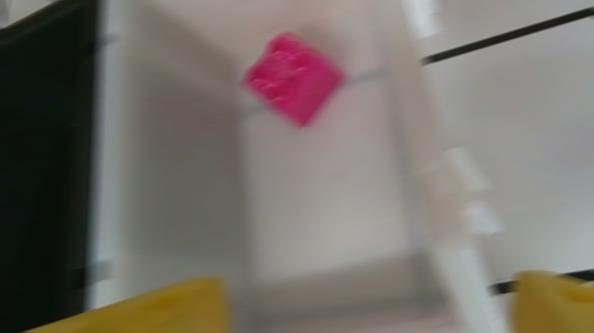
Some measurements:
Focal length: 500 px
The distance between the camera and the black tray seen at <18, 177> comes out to 0.267m.
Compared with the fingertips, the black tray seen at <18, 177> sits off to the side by 0.187m left.
